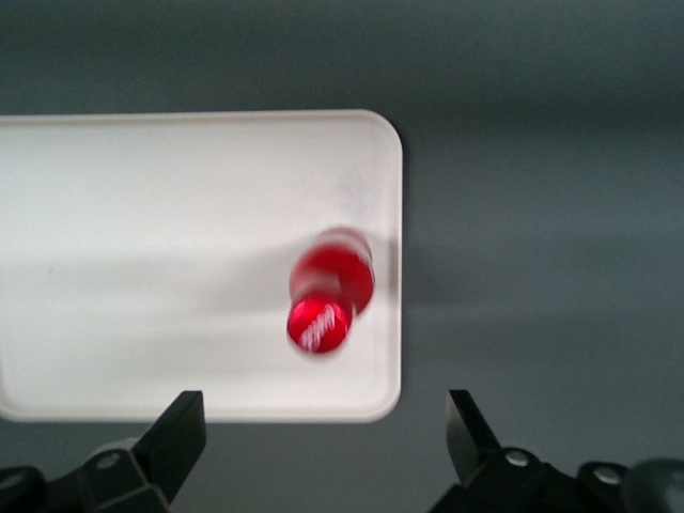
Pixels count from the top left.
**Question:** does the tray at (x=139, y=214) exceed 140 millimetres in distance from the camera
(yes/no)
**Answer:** Yes.

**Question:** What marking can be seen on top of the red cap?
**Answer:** It has white, script-like lettering on it.

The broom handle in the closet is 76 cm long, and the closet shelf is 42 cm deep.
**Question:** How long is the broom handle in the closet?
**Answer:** The broom handle is 76 cm long.

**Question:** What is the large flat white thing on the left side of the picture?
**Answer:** A white tray

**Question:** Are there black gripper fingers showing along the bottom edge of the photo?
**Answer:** Yes, there are.

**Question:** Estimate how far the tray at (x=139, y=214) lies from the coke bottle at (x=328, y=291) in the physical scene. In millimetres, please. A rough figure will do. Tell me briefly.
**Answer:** approx 240 millimetres

